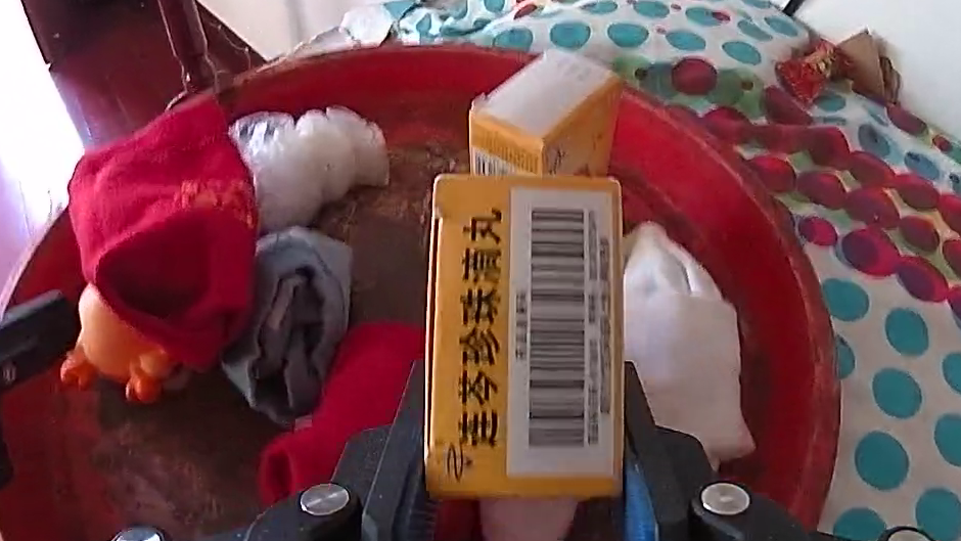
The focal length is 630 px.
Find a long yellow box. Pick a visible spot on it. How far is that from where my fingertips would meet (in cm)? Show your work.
Where the fingertips would meet: pixel (528, 393), depth ≈ 12.9 cm
Long yellow box: pixel (527, 252), depth ≈ 9.7 cm
Ahead = object depth - fingertip depth = 9.7 - 12.9 = -3.2 cm
Right of the fingertips ≈ -0.1 cm
Down from the fingertips ≈ -3.1 cm
Straight-line distance = √(ahead² + right² + down²) = √((-3.2)² + (-0.1)² + (-3.1)²) = 4.5 cm
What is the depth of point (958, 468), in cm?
19.1
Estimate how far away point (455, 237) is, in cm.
9.7
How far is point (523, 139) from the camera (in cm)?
19.0
